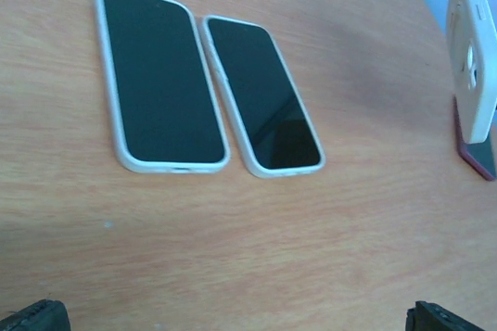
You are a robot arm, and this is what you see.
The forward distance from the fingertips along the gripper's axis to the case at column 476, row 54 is 17.6cm.
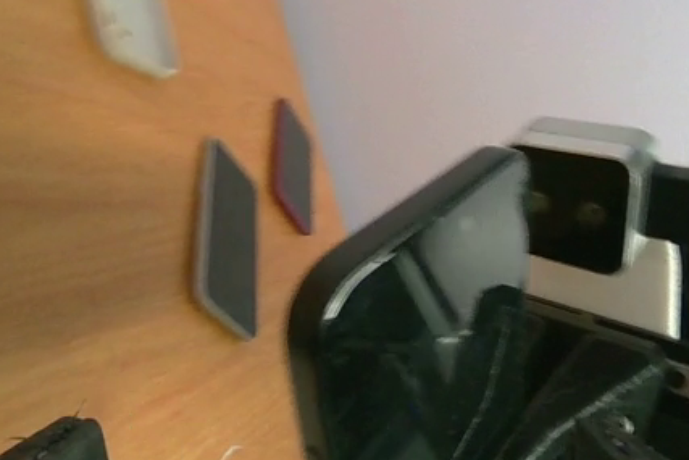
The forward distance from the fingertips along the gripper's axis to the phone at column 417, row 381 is 2.3cm.
